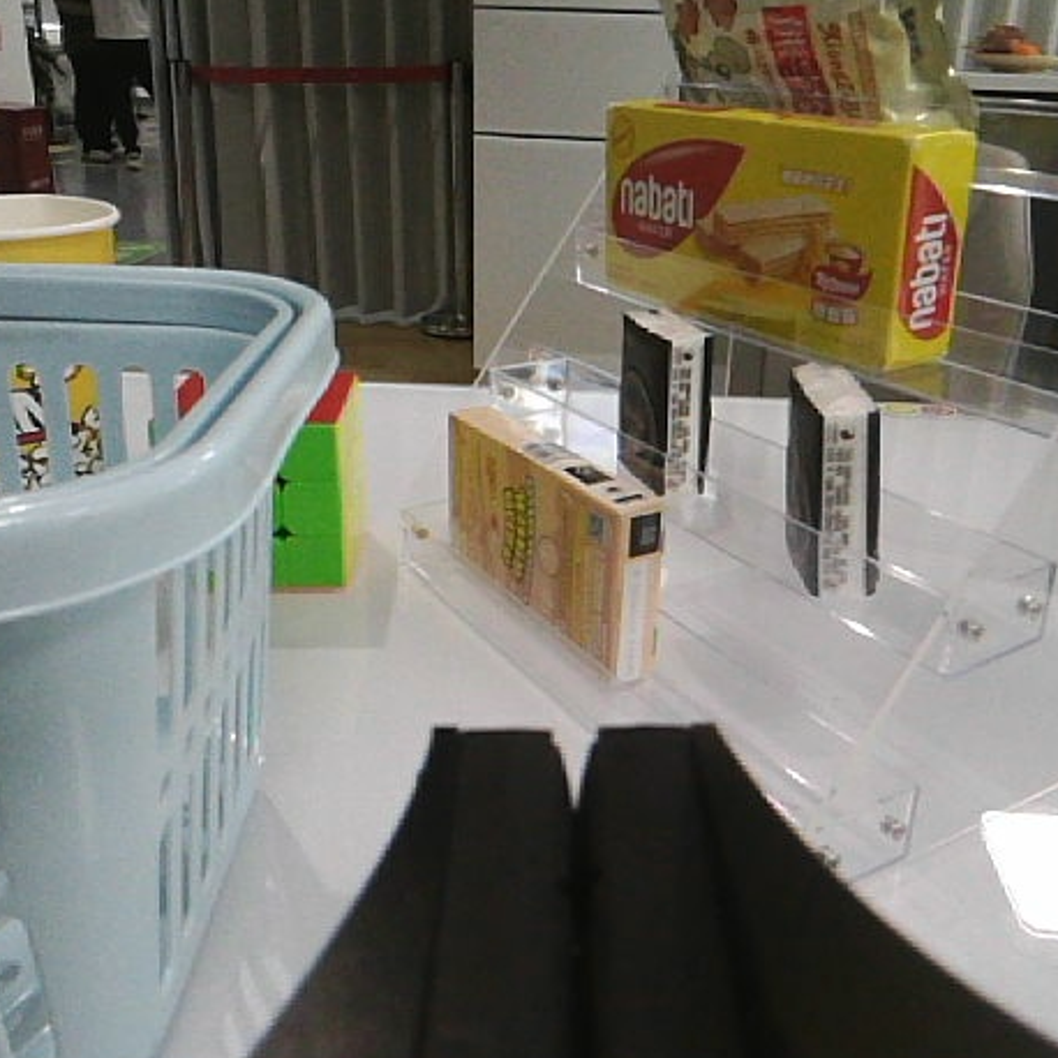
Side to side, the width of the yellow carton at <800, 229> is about 93 millimetres.
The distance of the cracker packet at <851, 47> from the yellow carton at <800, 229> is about 82 millimetres.
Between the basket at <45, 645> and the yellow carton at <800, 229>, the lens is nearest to the basket.
